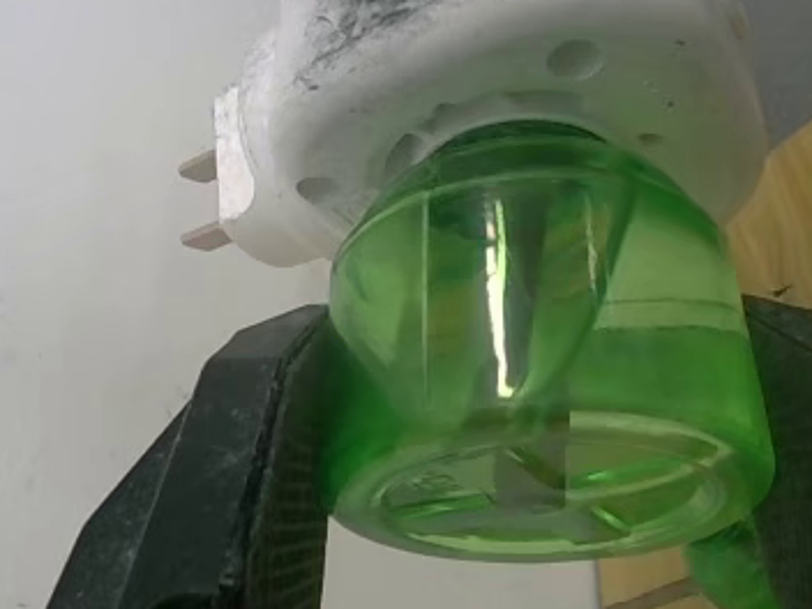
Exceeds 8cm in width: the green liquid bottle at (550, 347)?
no
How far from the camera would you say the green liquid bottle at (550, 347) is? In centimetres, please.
7.3cm
